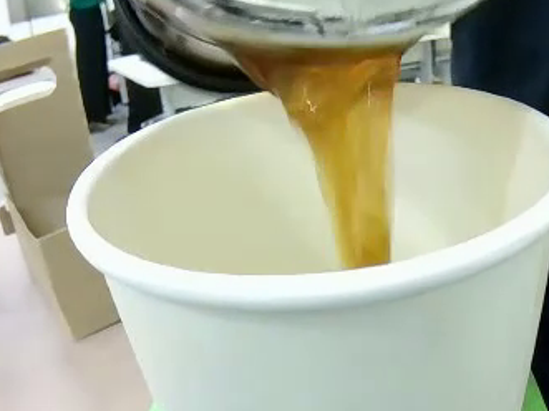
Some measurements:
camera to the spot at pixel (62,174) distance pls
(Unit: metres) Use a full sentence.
Relative to the camera, the spot at pixel (62,174) sits at a depth of 0.51 meters.

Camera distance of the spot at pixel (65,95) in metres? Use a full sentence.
The camera is separated from the spot at pixel (65,95) by 0.49 meters.

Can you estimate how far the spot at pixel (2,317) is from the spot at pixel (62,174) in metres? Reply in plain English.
Straight-line distance, the spot at pixel (62,174) to the spot at pixel (2,317): 0.14 meters.

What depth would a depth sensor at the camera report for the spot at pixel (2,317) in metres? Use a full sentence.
Relative to the camera, the spot at pixel (2,317) sits at a depth of 0.50 meters.

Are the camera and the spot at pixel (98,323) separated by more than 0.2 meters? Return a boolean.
True

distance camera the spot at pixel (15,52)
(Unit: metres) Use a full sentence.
Looking through the camera, the spot at pixel (15,52) is about 0.45 meters away.

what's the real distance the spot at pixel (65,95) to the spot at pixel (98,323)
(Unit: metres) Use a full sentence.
The 3D distance between the spot at pixel (65,95) and the spot at pixel (98,323) comes to 0.19 meters.

